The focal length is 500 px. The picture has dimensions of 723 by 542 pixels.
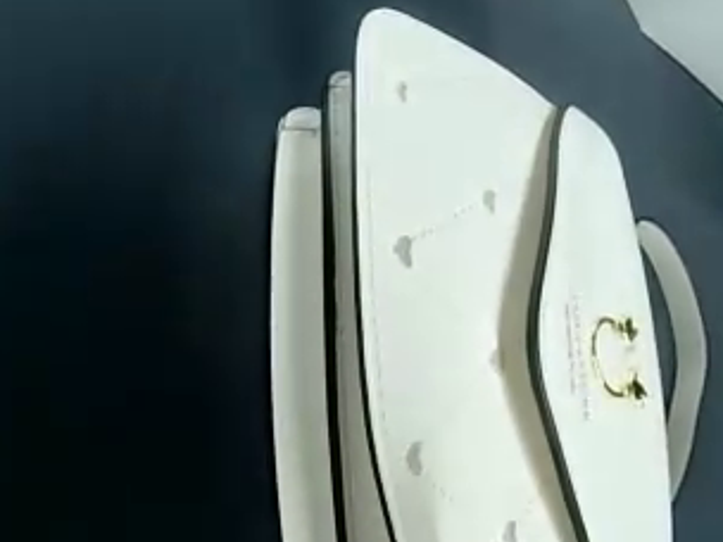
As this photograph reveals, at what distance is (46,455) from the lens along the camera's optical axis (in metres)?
0.11

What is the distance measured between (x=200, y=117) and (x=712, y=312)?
1.105 ft

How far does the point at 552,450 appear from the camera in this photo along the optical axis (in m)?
0.12

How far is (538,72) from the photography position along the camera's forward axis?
0.915 feet

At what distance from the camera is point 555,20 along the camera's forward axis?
1.059 ft

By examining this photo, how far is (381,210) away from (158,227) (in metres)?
0.07

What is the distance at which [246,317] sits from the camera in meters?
0.15

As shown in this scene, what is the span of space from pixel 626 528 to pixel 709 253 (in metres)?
0.29

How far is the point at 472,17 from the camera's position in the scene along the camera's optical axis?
0.27 m

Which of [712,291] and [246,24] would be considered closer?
[246,24]

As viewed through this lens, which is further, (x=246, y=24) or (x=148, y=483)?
(x=246, y=24)

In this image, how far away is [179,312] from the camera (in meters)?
0.14

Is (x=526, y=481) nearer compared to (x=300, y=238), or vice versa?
(x=526, y=481)

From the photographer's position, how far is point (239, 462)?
13.4 cm

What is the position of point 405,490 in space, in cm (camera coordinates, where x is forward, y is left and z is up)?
(9.6, -0.9, -4.5)

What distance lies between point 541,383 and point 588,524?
4.2 centimetres

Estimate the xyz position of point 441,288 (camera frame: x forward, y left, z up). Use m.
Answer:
(0.118, -0.019, -0.004)

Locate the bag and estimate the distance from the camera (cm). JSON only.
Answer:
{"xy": [464, 274], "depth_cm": 12.4}
